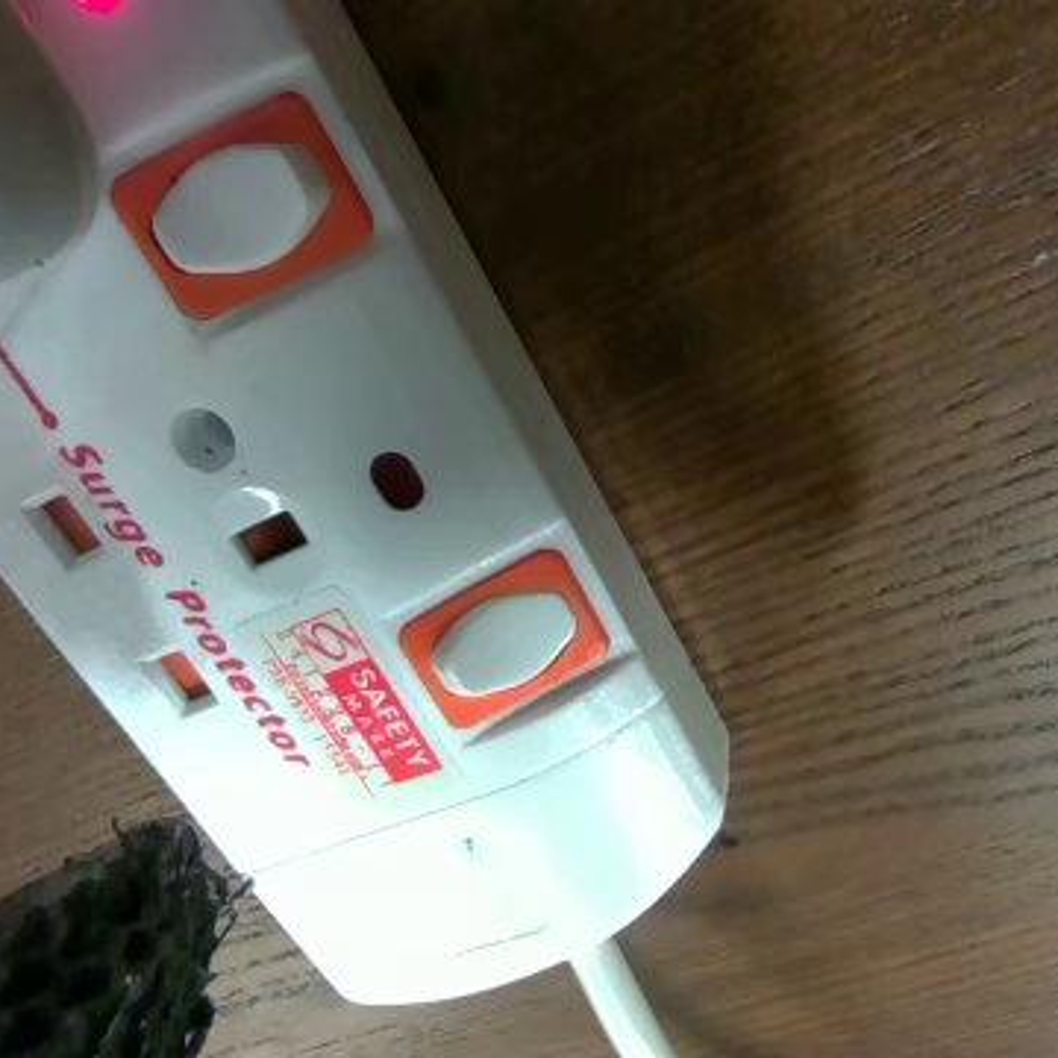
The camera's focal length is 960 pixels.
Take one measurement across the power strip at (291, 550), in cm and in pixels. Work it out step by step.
Real span ≈ 6.8 cm
Opposite edges: (75, 666), (554, 410)
Apparent span = √((554 - 75)² + (666 - 410)²) = 543 px
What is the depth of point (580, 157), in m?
0.114
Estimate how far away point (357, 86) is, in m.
0.101
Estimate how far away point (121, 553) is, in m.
0.110
